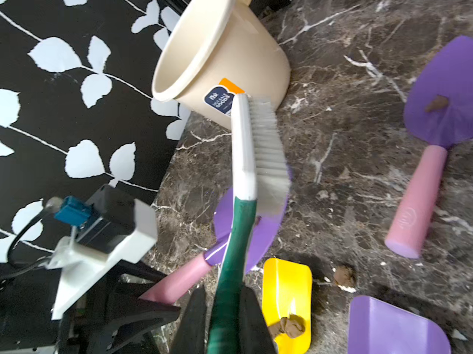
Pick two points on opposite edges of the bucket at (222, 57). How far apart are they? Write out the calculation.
Real size ≈ 23.6 cm
Opposite edges: (175, 27), (289, 73)
Size in the image = √((289 - 175)² + (73 - 27)²) = 123 px
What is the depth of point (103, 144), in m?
0.68
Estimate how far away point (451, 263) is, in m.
0.21
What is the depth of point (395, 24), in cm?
33.2
